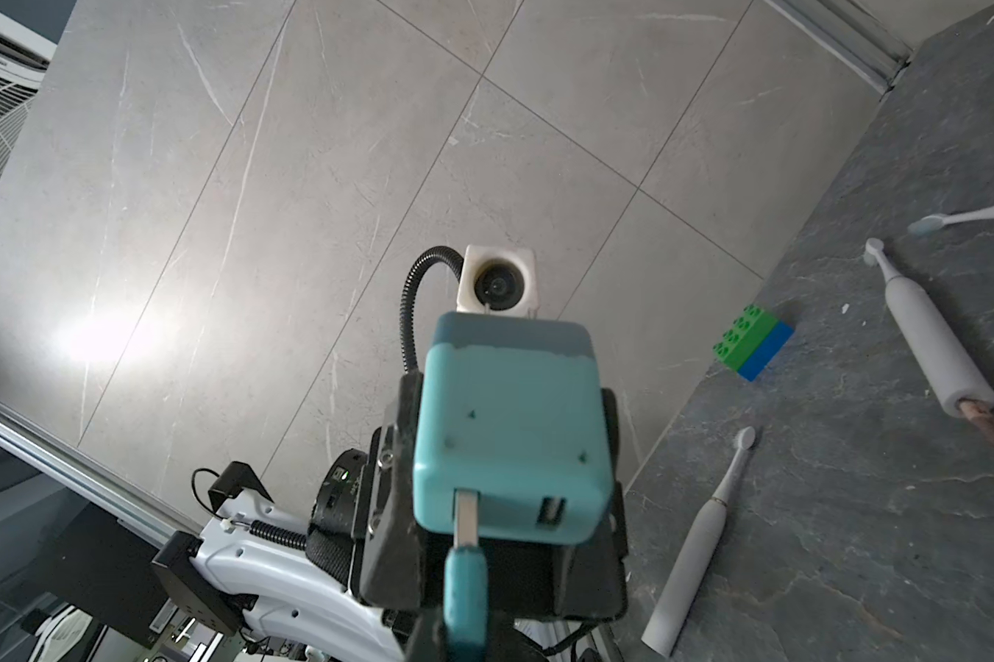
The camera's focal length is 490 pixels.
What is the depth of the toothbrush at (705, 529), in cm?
42.3
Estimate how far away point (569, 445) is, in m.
0.103
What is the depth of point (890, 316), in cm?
40.3
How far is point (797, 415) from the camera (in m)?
0.438
